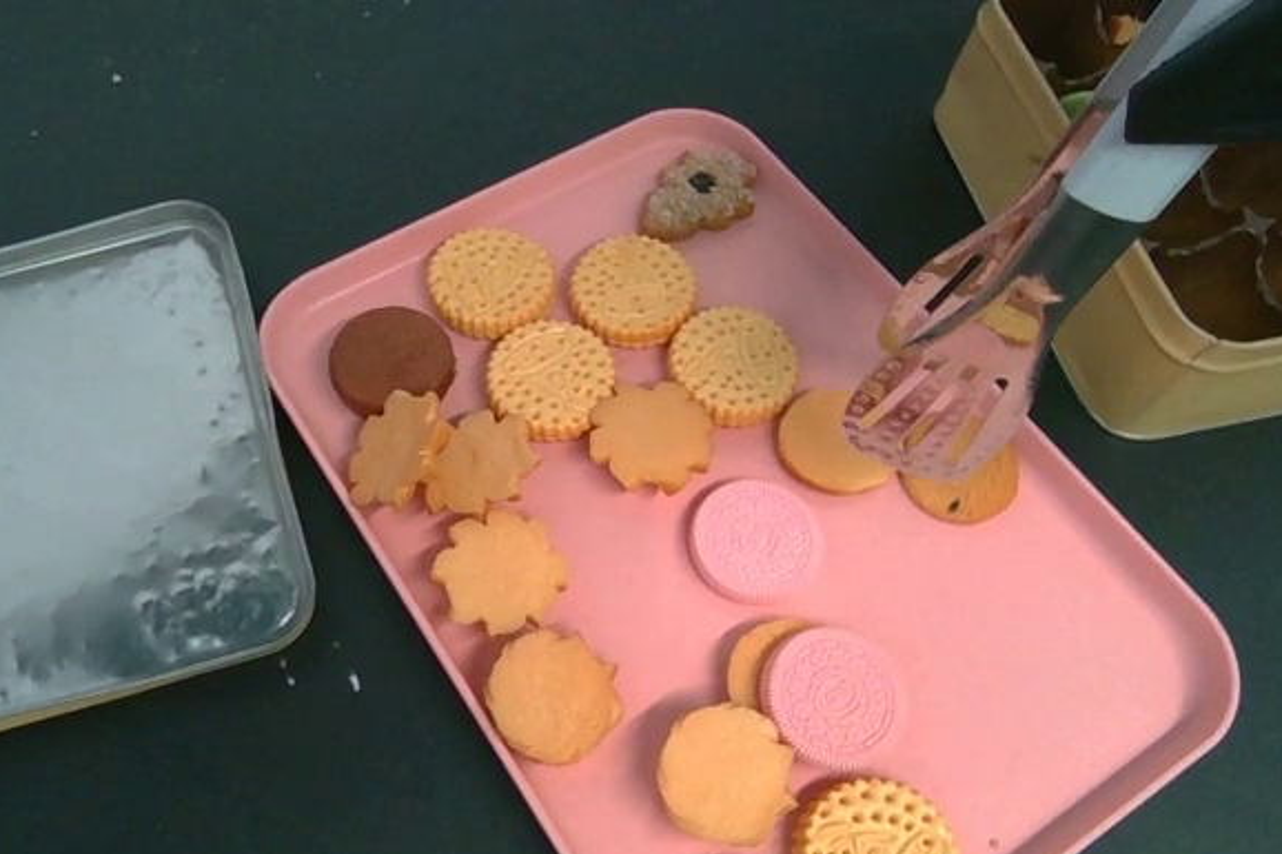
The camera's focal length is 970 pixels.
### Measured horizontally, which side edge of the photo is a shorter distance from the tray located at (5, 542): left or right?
Left.

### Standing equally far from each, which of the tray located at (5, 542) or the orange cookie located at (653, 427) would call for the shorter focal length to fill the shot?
The tray.

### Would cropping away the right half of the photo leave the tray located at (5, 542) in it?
Yes.

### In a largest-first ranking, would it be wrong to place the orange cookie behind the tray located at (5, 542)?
No.

